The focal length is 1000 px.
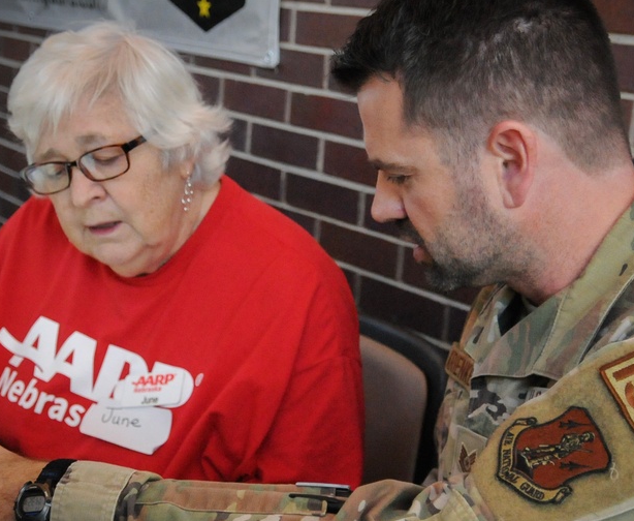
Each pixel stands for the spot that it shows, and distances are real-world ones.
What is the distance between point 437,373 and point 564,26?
2.52ft

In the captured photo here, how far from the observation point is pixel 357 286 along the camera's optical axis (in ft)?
8.23

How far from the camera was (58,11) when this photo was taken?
350 cm

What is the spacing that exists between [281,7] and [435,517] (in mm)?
1928

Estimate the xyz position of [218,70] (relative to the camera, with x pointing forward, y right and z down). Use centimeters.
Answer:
(283, -27, -52)

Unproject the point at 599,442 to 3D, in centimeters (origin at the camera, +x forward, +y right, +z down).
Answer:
(88, 26, 17)

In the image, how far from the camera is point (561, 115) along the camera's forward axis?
1.15 metres

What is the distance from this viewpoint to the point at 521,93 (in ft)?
3.76

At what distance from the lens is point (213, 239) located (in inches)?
71.8

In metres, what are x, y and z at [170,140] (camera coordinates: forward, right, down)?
(1.78, -0.25, -0.21)

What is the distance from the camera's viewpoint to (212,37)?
9.15ft

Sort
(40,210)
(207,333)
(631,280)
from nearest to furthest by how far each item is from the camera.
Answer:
(631,280), (207,333), (40,210)

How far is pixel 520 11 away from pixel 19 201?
3089mm

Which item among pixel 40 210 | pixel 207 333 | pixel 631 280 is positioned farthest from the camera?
pixel 40 210

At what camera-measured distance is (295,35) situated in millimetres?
2571

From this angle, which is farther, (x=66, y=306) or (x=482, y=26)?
(x=66, y=306)

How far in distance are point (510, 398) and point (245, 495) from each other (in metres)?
0.41

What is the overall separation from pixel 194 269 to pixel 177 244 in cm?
7

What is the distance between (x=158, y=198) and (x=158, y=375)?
0.31m

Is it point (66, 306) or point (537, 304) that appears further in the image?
point (66, 306)

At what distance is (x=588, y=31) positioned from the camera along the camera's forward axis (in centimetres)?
120

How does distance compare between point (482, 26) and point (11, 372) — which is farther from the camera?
point (11, 372)

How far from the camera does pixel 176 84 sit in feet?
6.03
